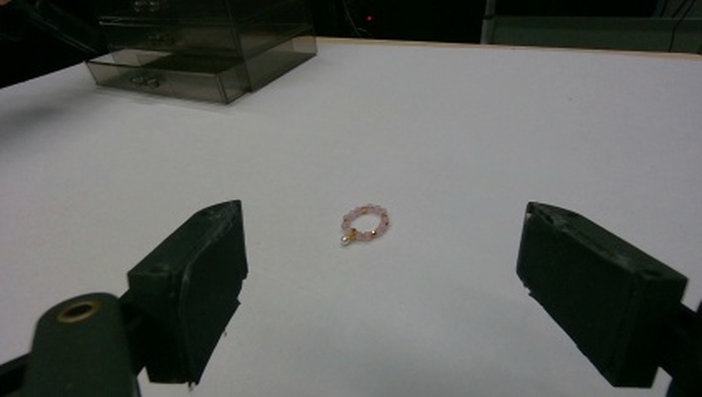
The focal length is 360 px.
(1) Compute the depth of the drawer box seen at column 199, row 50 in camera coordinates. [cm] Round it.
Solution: About 38 cm.
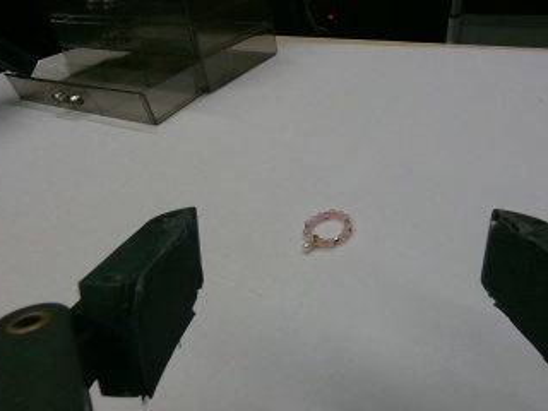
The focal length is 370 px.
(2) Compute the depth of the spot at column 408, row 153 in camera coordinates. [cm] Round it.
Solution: About 25 cm.
